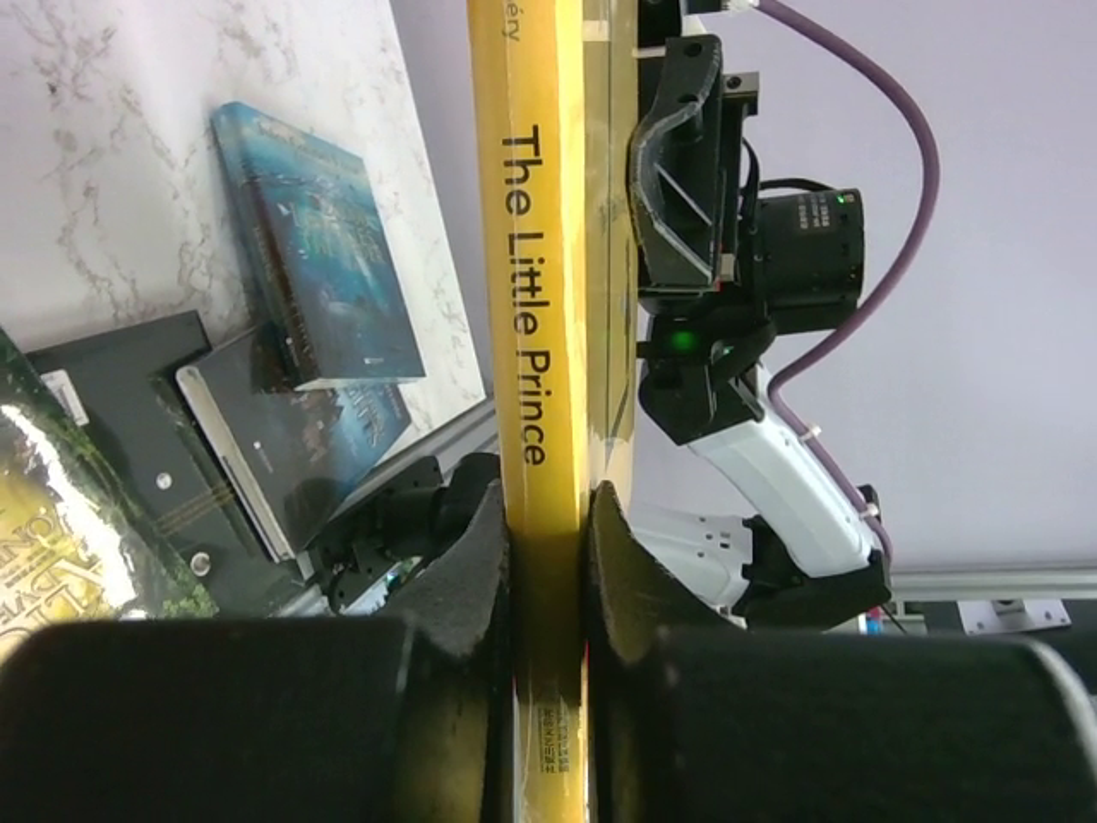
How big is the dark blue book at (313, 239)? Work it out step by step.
Physical span ≈ 21.8 cm
Endpoints: (278, 120), (357, 382)
Span in pixels = √((357 − 278)² + (382 − 120)²) = 274 px
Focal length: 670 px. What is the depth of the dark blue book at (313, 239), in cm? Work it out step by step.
Distance = focal length × physical span / span in pixels = 670 × 21.8 / 274 = 53.3 cm
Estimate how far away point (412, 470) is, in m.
0.664
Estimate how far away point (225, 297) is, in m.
0.493
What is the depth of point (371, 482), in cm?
62.4
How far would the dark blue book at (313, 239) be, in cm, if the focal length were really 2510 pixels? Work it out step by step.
Distance = focal length × physical span / span in pixels = 2510 × 21.8 / 274 = 199.7 cm
